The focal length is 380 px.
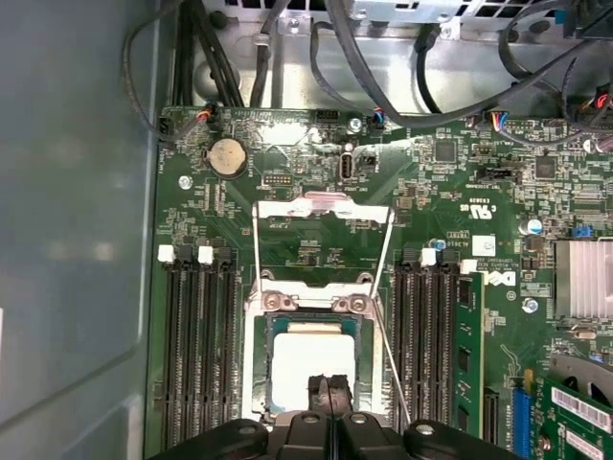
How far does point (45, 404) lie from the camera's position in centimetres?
12.8

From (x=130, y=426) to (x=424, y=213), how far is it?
197 millimetres

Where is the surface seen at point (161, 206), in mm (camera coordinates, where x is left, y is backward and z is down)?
(80, -212, -15)

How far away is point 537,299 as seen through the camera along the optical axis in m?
0.212

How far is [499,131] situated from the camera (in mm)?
199

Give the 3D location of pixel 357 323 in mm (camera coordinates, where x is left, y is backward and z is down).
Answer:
(-29, -205, 48)

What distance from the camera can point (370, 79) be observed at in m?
0.168

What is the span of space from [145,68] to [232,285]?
4.84 inches

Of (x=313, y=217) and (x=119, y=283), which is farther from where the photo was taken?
(x=313, y=217)

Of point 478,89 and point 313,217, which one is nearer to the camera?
point 313,217

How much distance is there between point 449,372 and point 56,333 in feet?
0.607

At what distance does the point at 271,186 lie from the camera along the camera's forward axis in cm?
21.3

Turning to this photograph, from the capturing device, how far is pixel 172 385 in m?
0.203

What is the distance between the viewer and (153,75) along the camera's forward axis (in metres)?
0.207

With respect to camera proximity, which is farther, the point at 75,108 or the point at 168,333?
the point at 168,333

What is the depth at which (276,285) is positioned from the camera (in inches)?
7.78

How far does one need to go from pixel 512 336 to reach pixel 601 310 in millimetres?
47

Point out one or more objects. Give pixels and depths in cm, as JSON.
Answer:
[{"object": "cpu", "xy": [307, 356], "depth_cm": 20.0}, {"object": "motherboard socket", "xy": [311, 303], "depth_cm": 20.3}]
